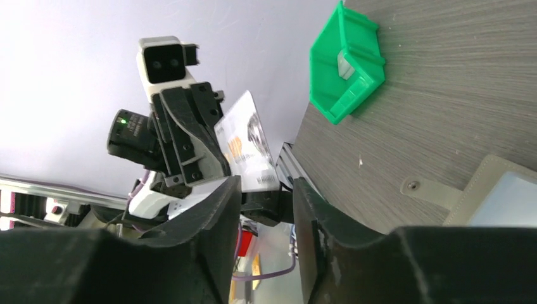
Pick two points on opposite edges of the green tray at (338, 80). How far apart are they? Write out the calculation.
Real size: about 17.7 cm
Opposite edges: (319, 109), (373, 22)
Size in pixels = sqrt((373 - 319)^2 + (109 - 22)^2) = 102 px
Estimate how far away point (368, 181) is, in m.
0.411
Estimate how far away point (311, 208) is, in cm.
9.8
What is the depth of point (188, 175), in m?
0.267
